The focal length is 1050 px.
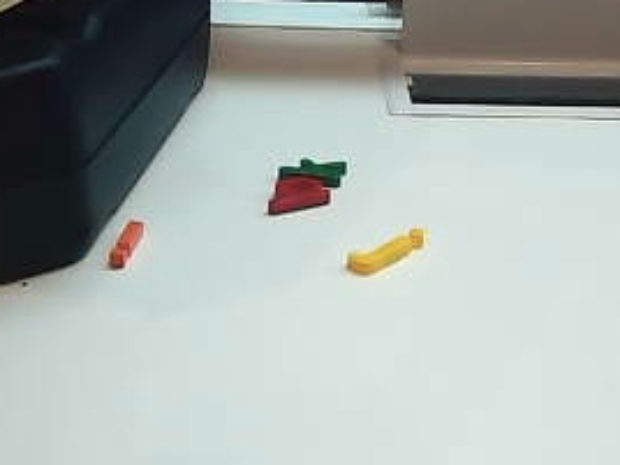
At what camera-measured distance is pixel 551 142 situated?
0.567 metres

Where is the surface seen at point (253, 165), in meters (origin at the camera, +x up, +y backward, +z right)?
(0.034, -0.535, -0.029)

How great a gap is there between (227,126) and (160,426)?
25.7cm

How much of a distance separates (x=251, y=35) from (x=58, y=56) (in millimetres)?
316

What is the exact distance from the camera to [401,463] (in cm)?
33.5

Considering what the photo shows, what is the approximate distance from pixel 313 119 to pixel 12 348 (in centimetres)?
25.2

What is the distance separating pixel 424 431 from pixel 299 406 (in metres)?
0.045

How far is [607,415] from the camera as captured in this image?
35.9 centimetres

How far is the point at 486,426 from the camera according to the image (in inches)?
13.89

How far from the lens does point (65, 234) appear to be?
0.435 meters

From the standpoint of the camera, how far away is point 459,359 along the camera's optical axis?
1.272 ft

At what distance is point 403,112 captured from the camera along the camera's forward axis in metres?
0.602

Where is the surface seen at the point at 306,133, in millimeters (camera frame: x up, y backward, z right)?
(54, -573, -2)

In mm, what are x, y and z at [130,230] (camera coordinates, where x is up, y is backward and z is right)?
(1, -463, -78)

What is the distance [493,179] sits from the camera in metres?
0.527

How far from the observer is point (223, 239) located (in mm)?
466

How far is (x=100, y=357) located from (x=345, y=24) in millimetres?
406
